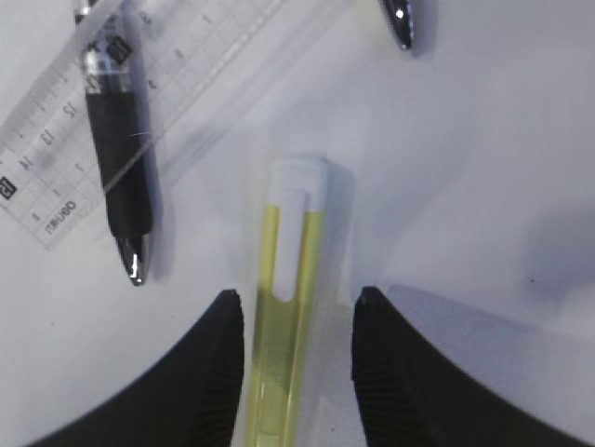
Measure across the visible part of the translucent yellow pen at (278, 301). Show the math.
Physical span ≈ 1.5 cm
Edge pixels: (257, 300), (311, 305)
Span in the image = sqrt((311 - 257)^2 + (305 - 300)^2) = 54 px
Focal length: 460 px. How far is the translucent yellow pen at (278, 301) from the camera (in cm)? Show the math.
Depth = focal length * physical span / span in the image = 460 * 1.5 / 54 = 12.8 cm
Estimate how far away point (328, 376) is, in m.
0.14
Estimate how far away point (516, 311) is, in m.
0.12
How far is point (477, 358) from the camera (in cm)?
12.9
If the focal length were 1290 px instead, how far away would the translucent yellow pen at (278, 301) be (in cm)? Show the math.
Depth = focal length * physical span / span in the image = 1290 * 1.5 / 54 = 35.8 cm
